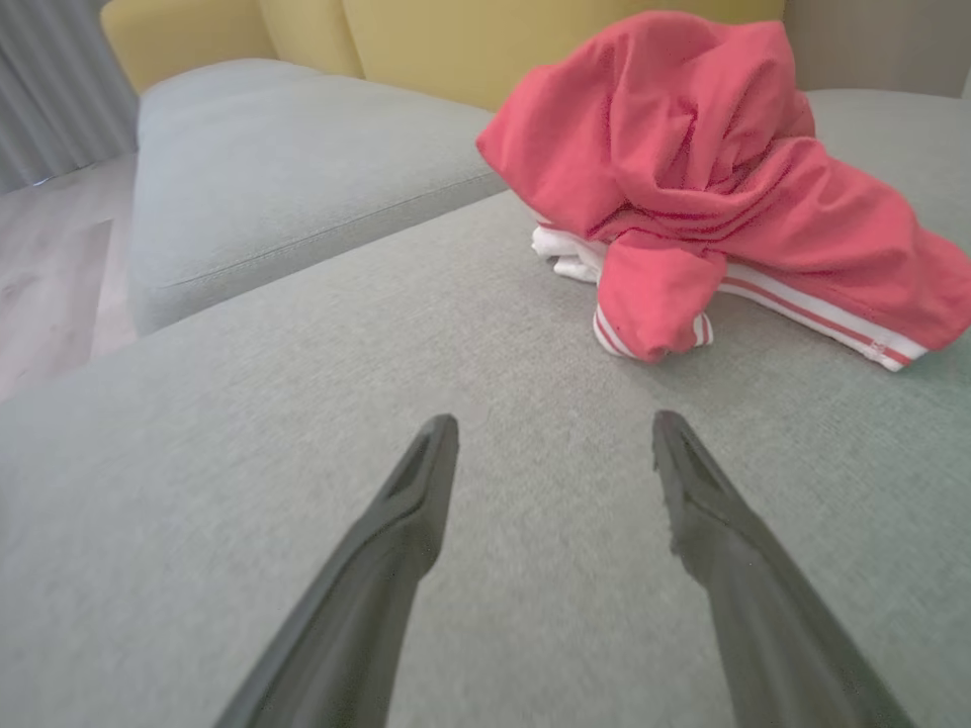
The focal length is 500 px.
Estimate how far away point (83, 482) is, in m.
0.21
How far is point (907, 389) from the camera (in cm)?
19.9
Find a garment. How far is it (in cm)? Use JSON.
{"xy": [713, 192], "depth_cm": 20.5}
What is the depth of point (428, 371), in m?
0.24
